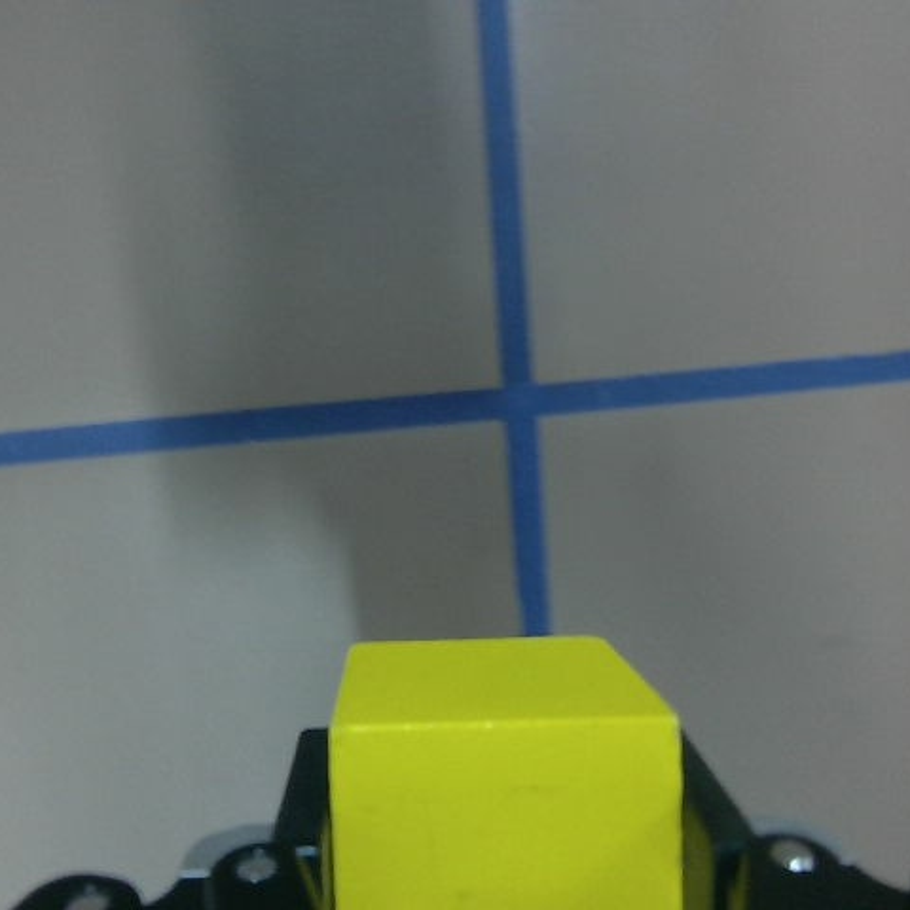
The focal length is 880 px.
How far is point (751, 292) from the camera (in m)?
0.269
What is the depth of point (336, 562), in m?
0.266
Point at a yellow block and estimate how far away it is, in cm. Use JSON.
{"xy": [507, 768], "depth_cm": 12.5}
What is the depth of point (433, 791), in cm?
12.5
